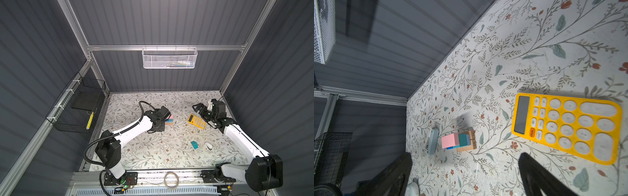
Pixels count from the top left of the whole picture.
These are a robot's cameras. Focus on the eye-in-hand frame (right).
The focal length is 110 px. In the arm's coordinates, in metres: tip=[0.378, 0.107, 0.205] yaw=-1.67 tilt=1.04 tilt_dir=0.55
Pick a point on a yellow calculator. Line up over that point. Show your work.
Yellow calculator: at (565, 129)
Where the gripper would land: (531, 142)
Offset right in the picture ≈ 0.058 m
Offset up in the picture ≈ 0.023 m
Picture right, in the arm's axes = (cos(yaw), sin(yaw)) = (cos(-1.67), sin(-1.67)) = (-0.099, -0.995)
Picture up, in the arm's axes = (-sin(yaw), cos(yaw)) = (0.995, -0.099)
Move = offset right × picture right + offset up × picture up = 0.058 × (-0.099, -0.995) + 0.023 × (0.995, -0.099) = (0.017, -0.060) m
Goal = tip + move = (0.378, 0.107) + (0.017, -0.060) = (0.395, 0.047) m
Length of the move = √(0.017² + (-0.060)²) = 0.062 m
Lined up before moving (within 0.02 m)? 0.062 ≥ 0.02, so no
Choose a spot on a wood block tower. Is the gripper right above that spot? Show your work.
Wood block tower: at (458, 141)
Where the gripper would land: (531, 142)
Offset right in the picture ≈ -0.157 m
Offset up in the picture ≈ -0.003 m
Picture right, in the arm's axes = (cos(yaw), sin(yaw)) = (cos(-1.67), sin(-1.67)) = (-0.099, -0.995)
Picture up, in the arm's axes = (-sin(yaw), cos(yaw)) = (0.995, -0.099)
Move = offset right × picture right + offset up × picture up = -0.157 × (-0.099, -0.995) + (-0.003) × (0.995, -0.099) = (0.013, 0.157) m
Goal = tip + move = (0.378, 0.107) + (0.013, 0.157) = (0.391, 0.264) m
Length of the move = √(0.013² + 0.157²) = 0.158 m
Lined up (within 0.02 m)? 0.158 ≥ 0.02, so no
